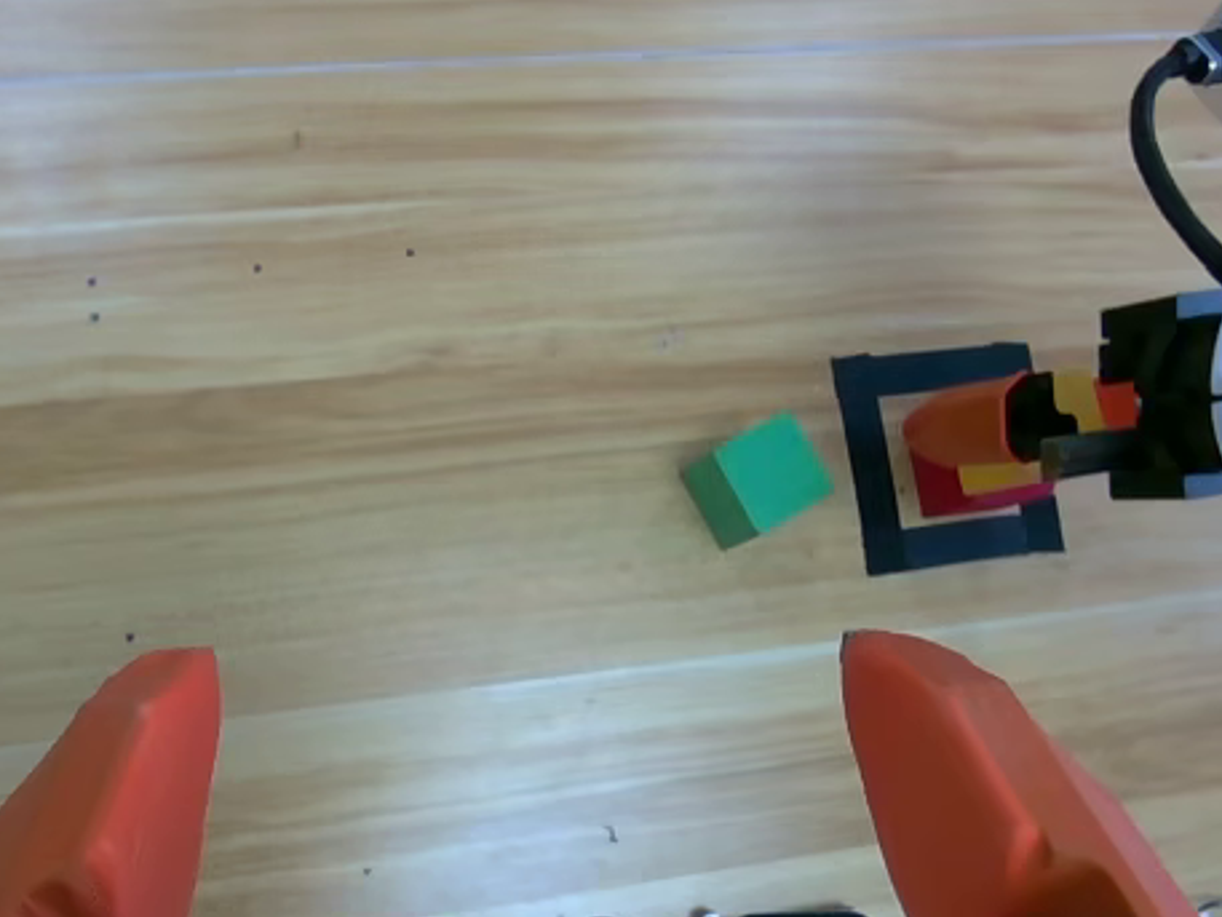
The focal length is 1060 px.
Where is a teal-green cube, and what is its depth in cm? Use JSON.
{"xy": [758, 479], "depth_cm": 43.1}
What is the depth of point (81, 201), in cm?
44.6
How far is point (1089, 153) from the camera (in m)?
0.517
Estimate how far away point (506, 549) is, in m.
0.455
